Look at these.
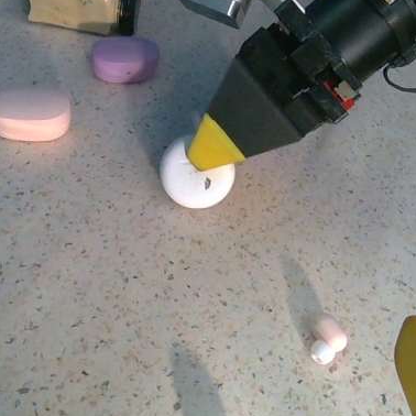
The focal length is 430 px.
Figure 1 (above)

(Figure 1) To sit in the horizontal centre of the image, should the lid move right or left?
right
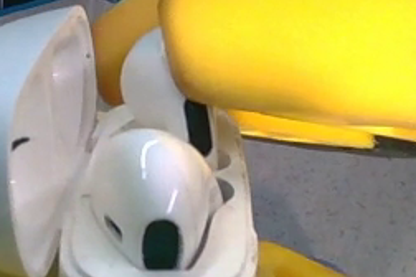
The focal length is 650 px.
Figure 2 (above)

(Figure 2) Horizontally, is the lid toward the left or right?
left
